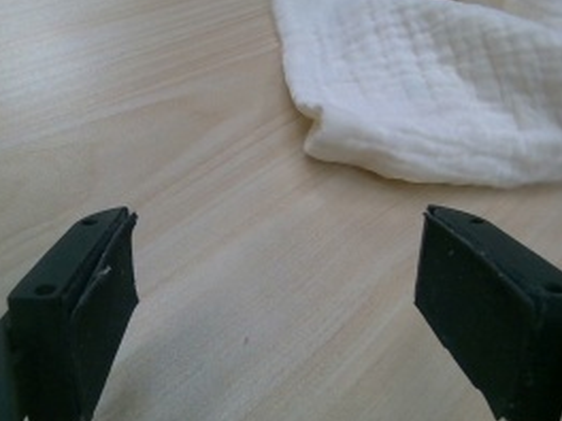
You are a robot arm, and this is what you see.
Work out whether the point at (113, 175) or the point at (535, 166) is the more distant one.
point at (535, 166)

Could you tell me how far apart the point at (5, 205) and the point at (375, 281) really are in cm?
13.0

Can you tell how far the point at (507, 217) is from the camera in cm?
20.1

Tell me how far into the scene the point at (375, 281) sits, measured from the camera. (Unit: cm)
16.6

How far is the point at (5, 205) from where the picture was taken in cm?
14.7

